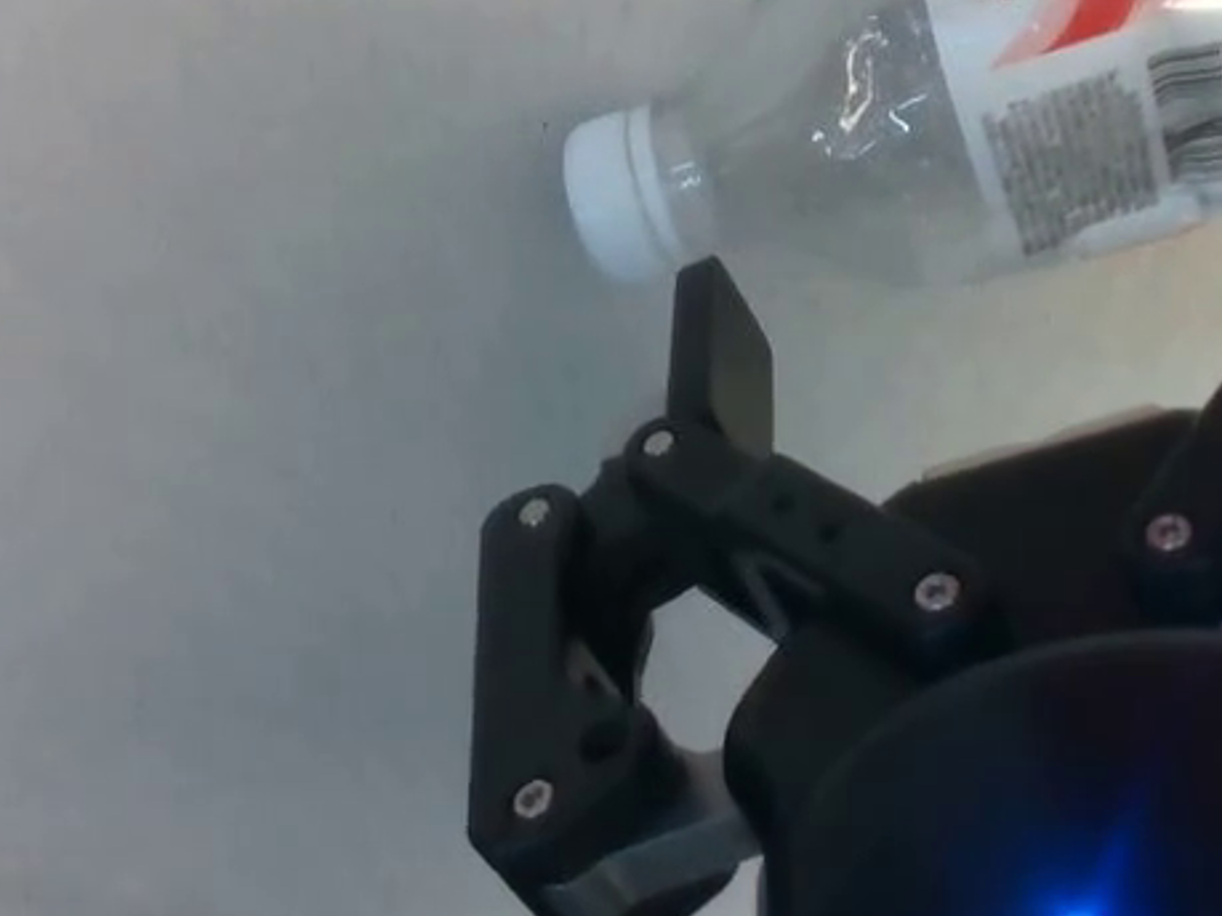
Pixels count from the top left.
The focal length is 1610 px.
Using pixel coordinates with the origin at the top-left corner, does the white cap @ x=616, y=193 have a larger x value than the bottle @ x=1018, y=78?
no
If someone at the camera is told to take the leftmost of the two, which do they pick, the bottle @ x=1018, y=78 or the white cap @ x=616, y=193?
the white cap
